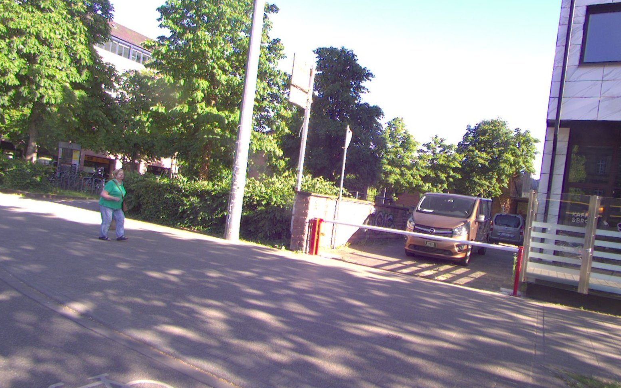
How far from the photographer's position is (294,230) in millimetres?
10689

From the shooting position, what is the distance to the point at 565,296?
7387 millimetres

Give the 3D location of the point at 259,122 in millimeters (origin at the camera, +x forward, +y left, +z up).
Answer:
(15595, 1934, 2655)

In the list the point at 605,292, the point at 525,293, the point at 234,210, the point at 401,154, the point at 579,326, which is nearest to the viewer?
the point at 579,326

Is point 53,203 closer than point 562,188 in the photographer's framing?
No

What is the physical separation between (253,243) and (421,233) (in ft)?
15.9

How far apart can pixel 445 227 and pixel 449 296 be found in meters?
3.71

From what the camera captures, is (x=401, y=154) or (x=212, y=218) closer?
(x=212, y=218)

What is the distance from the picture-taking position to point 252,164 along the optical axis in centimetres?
1649

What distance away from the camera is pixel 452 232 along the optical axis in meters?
10.5

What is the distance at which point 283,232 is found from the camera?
11718mm

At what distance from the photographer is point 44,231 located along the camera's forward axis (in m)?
9.73

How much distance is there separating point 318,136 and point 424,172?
13643mm

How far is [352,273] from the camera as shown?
27.5 feet

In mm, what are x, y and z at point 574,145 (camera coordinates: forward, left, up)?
(11452, -7977, 1414)

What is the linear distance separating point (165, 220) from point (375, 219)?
7.15 metres

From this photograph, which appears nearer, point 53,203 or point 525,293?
point 525,293

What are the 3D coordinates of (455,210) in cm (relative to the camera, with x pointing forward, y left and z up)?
(1338, -503, -56)

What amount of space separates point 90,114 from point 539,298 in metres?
21.5

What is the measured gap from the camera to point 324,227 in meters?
11.2

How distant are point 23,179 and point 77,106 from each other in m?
4.21

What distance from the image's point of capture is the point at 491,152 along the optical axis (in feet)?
111

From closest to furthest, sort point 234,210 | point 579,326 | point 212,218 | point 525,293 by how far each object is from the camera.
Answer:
point 579,326 < point 525,293 < point 234,210 < point 212,218
